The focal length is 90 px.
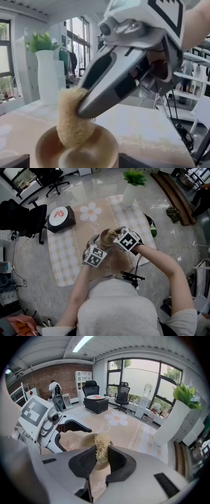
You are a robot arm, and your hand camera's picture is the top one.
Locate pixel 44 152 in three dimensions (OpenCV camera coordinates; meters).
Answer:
(-0.084, 0.097, 0.089)

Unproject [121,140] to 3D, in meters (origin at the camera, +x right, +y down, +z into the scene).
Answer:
(0.043, 0.119, 0.184)

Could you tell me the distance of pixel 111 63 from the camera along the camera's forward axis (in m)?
0.130

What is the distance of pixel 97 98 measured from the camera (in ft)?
0.367

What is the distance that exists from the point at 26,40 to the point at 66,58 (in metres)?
1.691

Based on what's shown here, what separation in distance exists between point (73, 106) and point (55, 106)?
280 millimetres

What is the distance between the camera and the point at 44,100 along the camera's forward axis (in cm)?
33.4

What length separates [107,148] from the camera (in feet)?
0.394

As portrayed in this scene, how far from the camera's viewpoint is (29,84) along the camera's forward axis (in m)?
1.707

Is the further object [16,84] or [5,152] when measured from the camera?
[16,84]

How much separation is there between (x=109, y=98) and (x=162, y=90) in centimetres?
10.3

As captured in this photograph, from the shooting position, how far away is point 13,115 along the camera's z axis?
22.0 cm

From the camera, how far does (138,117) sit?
1.005 ft

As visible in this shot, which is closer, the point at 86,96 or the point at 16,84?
the point at 86,96

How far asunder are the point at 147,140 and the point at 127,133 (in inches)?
1.94

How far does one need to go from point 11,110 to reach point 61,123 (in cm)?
249.2

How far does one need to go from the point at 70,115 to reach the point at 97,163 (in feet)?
0.285

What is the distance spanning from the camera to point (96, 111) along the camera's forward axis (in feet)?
0.383

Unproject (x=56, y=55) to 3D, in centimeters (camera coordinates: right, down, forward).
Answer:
(-153.1, -103.9, 283.8)

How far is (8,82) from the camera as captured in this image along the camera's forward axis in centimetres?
163.3

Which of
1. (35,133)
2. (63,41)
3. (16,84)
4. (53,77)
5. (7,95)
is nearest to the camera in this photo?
(35,133)

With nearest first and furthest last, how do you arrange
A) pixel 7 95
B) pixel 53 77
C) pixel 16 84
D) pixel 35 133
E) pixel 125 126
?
pixel 35 133 → pixel 125 126 → pixel 53 77 → pixel 7 95 → pixel 16 84

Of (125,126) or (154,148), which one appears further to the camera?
(125,126)
